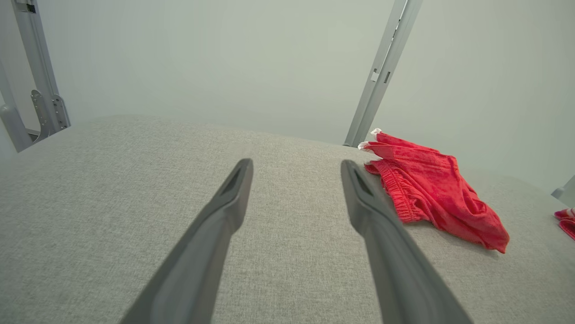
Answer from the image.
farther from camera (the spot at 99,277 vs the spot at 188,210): the spot at 188,210
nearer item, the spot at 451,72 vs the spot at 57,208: the spot at 57,208
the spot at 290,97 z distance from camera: 70.5 centimetres
